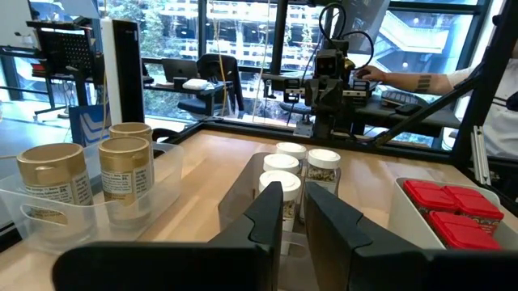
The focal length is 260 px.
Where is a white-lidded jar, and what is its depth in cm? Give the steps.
Pixel: (281, 162)
Edge pixels: (264, 161), (299, 165)
Size in the image = √((299 - 264)² + (165 - 161)²) = 35 px
True size ≈ 4.2 cm
Depth = focal length · true size / size in the image = 260 · 4.2 / 35 = 31.2 cm
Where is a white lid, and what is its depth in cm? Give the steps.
Pixel: (322, 158)
Edge pixels: (308, 156), (339, 162)
Size in the image = √((339 - 308)² + (162 - 156)²) = 32 px
True size ≈ 4.0 cm
Depth = focal length · true size / size in the image = 260 · 4.0 / 32 = 32.5 cm
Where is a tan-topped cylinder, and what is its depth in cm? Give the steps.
Pixel: (123, 150)
Edge pixels: (123, 137), (129, 225)
Size in the image = √((129 - 123)² + (225 - 137)²) = 88 px
True size ≈ 11.2 cm
Depth = focal length · true size / size in the image = 260 · 11.2 / 88 = 33.1 cm
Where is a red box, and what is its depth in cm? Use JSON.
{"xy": [461, 234], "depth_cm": 25.0}
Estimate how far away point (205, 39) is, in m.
2.60
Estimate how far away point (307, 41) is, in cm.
233.3
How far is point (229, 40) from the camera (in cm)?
253.6
